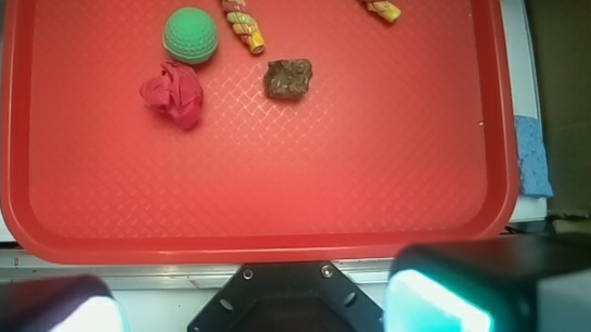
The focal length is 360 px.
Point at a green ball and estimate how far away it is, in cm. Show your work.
Location: (191, 36)
Endpoints: (190, 8), (190, 64)
Size in pixels = 64 - 8 = 56 px
Real size ≈ 4.0 cm
Distance = focal length × real size / size in pixels = 360 × 4.0 / 56 = 25.7 cm
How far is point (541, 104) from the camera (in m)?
0.301
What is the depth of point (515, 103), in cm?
30.0
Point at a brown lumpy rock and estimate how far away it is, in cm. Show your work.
Location: (288, 77)
Endpoints: (264, 79), (310, 79)
Size in pixels = 310 - 264 = 46 px
Real size ≈ 3.5 cm
Distance = focal length × real size / size in pixels = 360 × 3.5 / 46 = 27.4 cm
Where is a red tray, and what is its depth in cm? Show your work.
Location: (255, 199)
Endpoints: (2, 85), (509, 85)
Size in pixels = 509 - 2 = 507 px
Real size ≈ 40.1 cm
Distance = focal length × real size / size in pixels = 360 × 40.1 / 507 = 28.5 cm
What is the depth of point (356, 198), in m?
0.279
